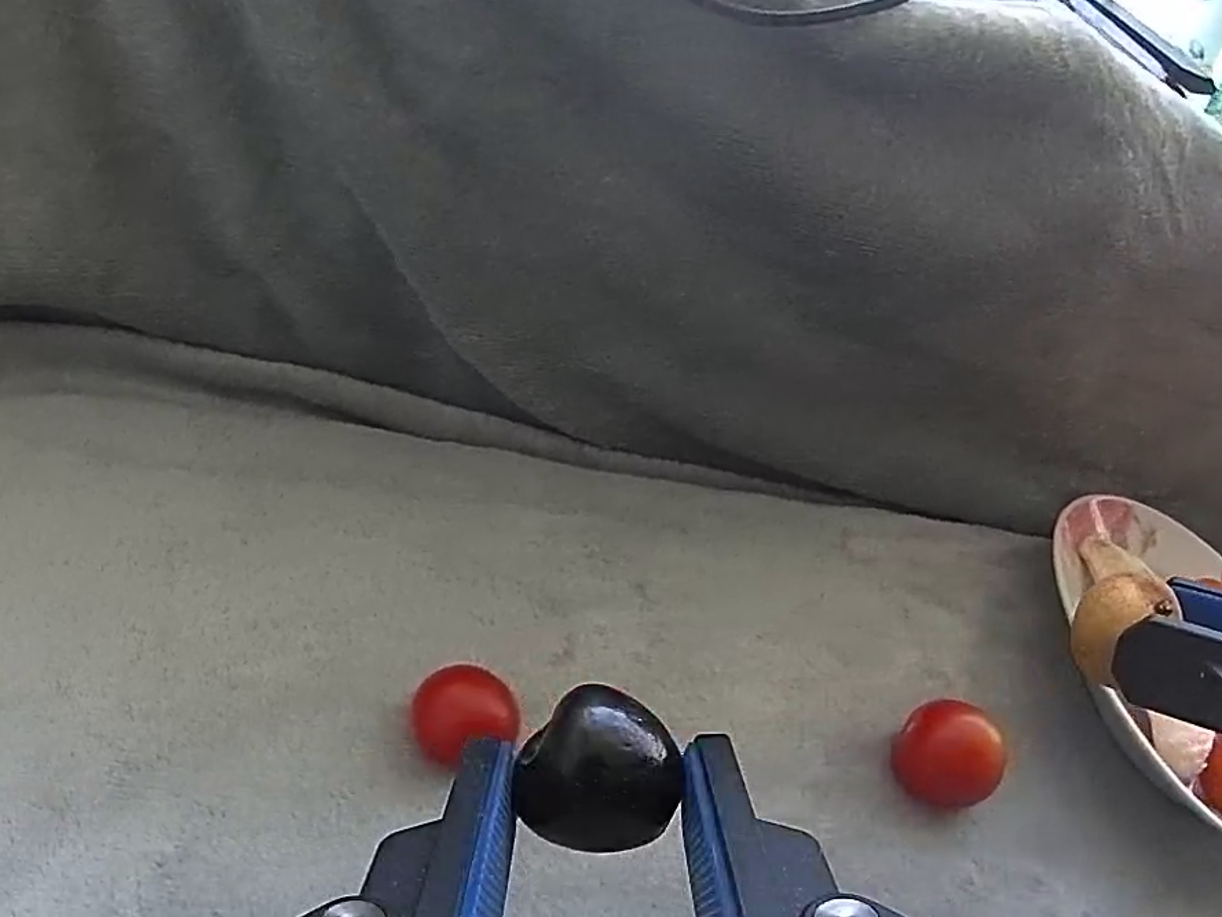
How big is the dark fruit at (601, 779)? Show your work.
Actual span ≈ 2.4 cm
Edges: (550, 843), (654, 713)
Span in the image = √((654 − 550)² + (843 − 713)²) = 166 px
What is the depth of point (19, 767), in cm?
15.6
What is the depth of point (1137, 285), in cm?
24.4
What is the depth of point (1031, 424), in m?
0.30
